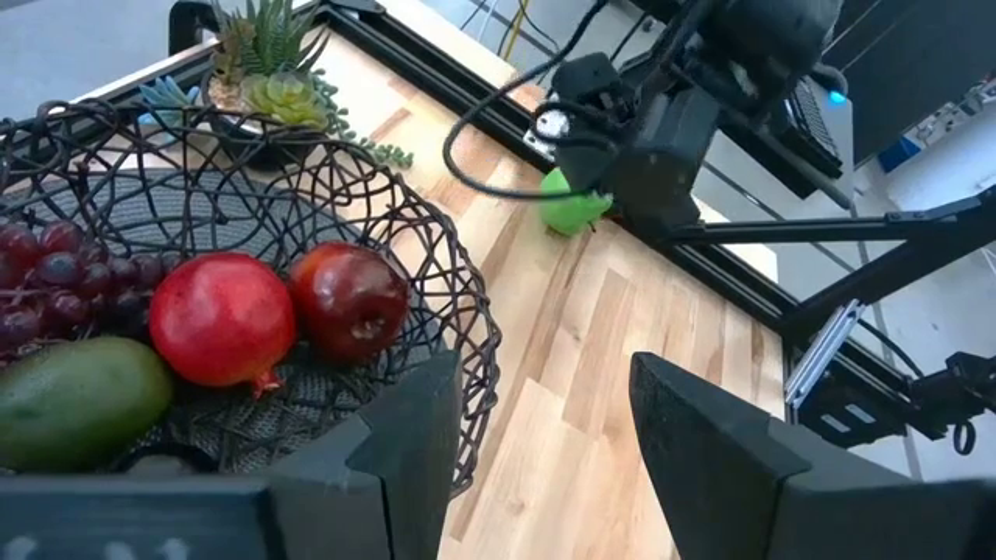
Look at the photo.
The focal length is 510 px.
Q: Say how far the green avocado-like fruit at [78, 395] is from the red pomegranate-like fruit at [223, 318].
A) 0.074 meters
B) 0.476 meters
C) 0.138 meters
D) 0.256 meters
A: A
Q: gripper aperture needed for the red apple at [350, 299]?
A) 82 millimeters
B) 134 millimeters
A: A
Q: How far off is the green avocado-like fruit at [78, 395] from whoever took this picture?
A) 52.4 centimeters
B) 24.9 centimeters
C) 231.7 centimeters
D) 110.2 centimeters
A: B
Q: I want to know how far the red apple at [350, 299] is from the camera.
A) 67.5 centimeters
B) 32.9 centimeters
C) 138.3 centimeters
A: B
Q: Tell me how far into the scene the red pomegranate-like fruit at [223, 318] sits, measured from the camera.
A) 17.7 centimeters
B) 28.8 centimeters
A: B
